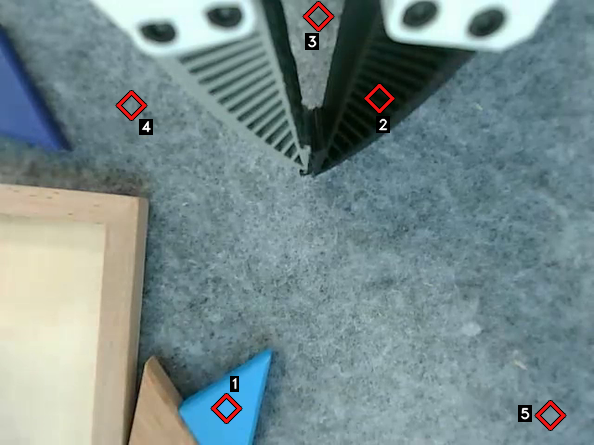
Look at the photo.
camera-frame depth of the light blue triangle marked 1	130mm
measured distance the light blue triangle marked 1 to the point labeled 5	104mm
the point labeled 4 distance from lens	135mm
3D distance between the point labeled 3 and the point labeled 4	65mm
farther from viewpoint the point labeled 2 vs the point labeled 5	the point labeled 5
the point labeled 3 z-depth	129mm
